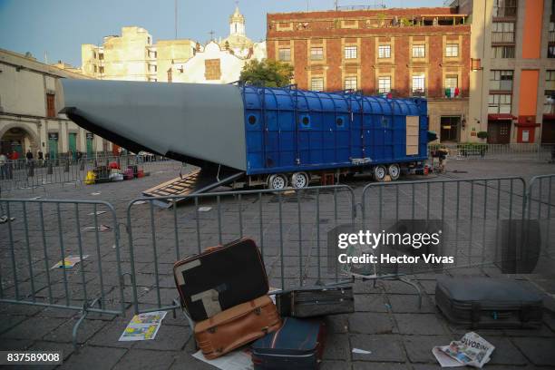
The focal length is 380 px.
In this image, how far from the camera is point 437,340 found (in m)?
3.18

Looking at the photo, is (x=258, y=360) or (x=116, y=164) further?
(x=116, y=164)

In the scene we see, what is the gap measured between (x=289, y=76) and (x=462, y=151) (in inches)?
755

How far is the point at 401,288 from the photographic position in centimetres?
427

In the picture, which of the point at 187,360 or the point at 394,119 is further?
the point at 394,119

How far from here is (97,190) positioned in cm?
1382

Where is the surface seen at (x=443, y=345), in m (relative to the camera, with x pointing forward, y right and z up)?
(3.11, 1.35, -1.31)

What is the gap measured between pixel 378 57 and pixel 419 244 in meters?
41.3

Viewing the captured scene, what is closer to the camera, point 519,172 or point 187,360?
point 187,360

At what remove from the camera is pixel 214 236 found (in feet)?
22.2

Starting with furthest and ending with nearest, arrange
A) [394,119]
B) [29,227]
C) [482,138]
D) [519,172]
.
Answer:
[482,138] → [519,172] → [394,119] → [29,227]

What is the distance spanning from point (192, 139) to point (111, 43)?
67.7 m

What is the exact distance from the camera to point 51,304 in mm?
3660

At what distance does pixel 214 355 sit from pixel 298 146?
30.0ft

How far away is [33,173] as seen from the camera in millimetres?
16297

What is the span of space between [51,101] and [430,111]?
37741 millimetres

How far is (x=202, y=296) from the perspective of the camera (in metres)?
3.14

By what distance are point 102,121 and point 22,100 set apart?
29124 millimetres

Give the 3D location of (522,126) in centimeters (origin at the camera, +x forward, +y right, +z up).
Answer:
(4112, 2648, 631)

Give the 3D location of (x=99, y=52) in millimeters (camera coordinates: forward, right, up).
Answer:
(72312, -33821, 25215)

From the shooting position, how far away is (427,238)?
427 centimetres

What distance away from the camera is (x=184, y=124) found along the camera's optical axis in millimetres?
9453

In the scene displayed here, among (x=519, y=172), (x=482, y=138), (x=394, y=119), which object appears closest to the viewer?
(x=394, y=119)
